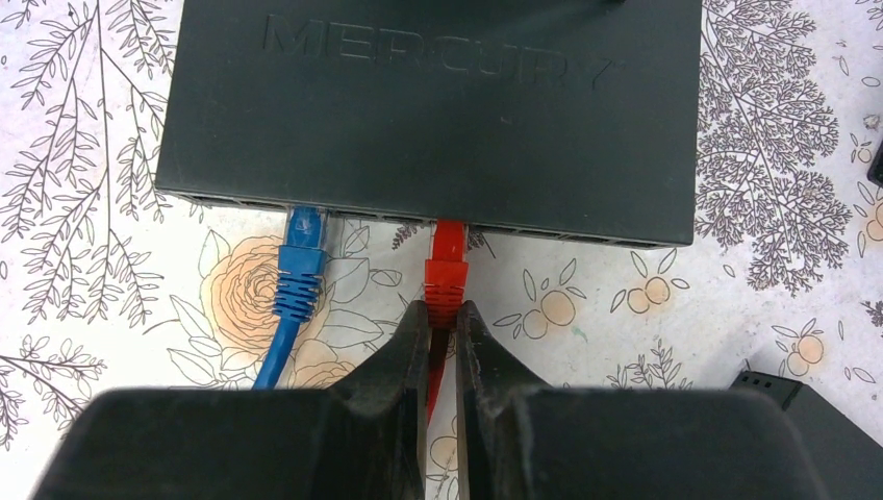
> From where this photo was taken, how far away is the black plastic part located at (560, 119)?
0.133 meters
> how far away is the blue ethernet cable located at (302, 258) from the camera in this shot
0.138 meters
